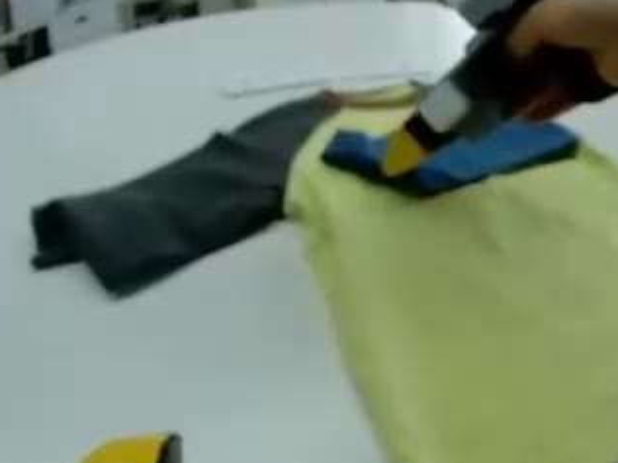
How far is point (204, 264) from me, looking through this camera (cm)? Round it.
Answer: 26
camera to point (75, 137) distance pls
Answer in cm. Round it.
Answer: 42
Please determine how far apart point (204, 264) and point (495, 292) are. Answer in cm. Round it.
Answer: 18
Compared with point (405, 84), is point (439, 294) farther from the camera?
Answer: nope
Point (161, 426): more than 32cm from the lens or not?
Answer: nope
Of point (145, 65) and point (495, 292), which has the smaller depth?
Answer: point (495, 292)
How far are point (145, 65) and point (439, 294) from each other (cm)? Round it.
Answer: 61
